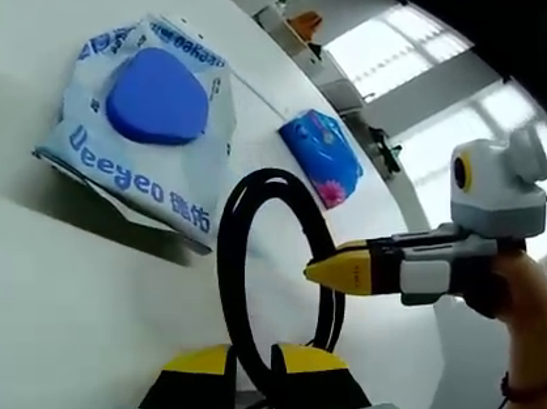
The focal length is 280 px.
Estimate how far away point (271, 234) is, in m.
0.225
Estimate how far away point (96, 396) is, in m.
0.073
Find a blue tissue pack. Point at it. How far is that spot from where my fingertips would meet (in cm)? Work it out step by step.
Where the fingertips would meet: at (258, 321), depth: about 12.4 cm
Blue tissue pack: at (313, 137), depth: about 34.8 cm
Forward = object depth - fingertip depth = 34.8 - 12.4 = 22.4 cm
Right of the fingertips: about 6.7 cm
Down from the fingertips: about -15.0 cm
Distance = sqrt(forward^2 + right^2 + down^2) = sqrt(22.4^2 + 6.7^2 + (-15.0)^2) = 27.8 cm
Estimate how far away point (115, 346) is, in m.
0.091
